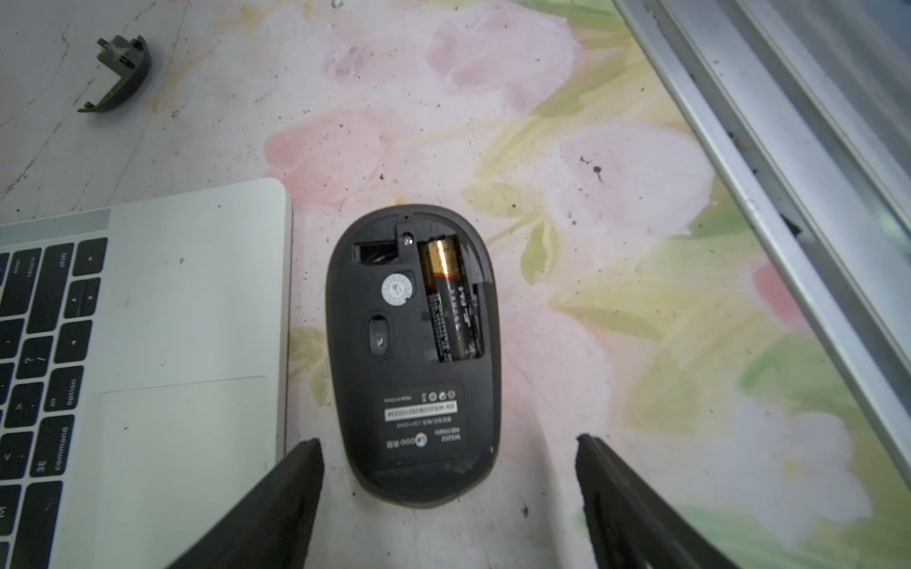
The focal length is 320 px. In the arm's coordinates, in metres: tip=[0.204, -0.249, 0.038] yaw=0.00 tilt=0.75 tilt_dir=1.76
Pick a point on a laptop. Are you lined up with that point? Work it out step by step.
Laptop: pixel (197, 276)
Where the gripper would land, going straight down: (453, 452)
Offset right in the image ≈ -0.117 m
Offset up in the image ≈ 0.062 m
Image right, in the arm's axes = (cos(yaw), sin(yaw)) = (cos(0.00), sin(0.00)) = (1.000, 0.000)
Image up, in the arm's axes = (-sin(yaw), cos(yaw)) = (0.000, 1.000)
Move = offset right × image right + offset up × image up = -0.117 × (1.000, 0.000) + 0.062 × (0.000, 1.000) = (-0.117, 0.062) m
Target = tip + move = (0.204, -0.249) + (-0.117, 0.062) = (0.087, -0.187) m
Distance to move = √((-0.117)² + 0.062²) = 0.132 m
Lined up (within 0.02 m)? 0.132 ≥ 0.02, so no
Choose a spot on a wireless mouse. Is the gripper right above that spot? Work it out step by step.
Wireless mouse: pixel (414, 354)
Where the gripper would land, going straight down: (453, 452)
Offset right in the image ≈ -0.012 m
Offset up in the image ≈ 0.028 m
Image right, in the arm's axes = (cos(yaw), sin(yaw)) = (cos(0.00), sin(0.00)) = (1.000, 0.000)
Image up, in the arm's axes = (-sin(yaw), cos(yaw)) = (0.000, 1.000)
Move = offset right × image right + offset up × image up = -0.012 × (1.000, 0.000) + 0.028 × (0.000, 1.000) = (-0.012, 0.028) m
Target = tip + move = (0.204, -0.249) + (-0.012, 0.028) = (0.192, -0.221) m
Distance to move = √((-0.012)² + 0.028²) = 0.030 m
Lined up (within 0.02 m)? 0.030 ≥ 0.02, so no
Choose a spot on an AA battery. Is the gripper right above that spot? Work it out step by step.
AA battery: pixel (451, 296)
Where the gripper would land, going straight down: (453, 452)
Offset right in the image ≈ 0.000 m
Offset up in the image ≈ 0.046 m
Image right, in the arm's axes = (cos(yaw), sin(yaw)) = (cos(0.00), sin(0.00)) = (1.000, 0.000)
Image up, in the arm's axes = (-sin(yaw), cos(yaw)) = (0.000, 1.000)
Move = offset right × image right + offset up × image up = 0.000 × (1.000, 0.000) + 0.046 × (0.000, 1.000) = (0.000, 0.046) m
Target = tip + move = (0.204, -0.249) + (0.000, 0.046) = (0.204, -0.203) m
Distance to move = √(0.000² + 0.046²) = 0.046 m
Lined up (within 0.02 m)? 0.046 ≥ 0.02, so no
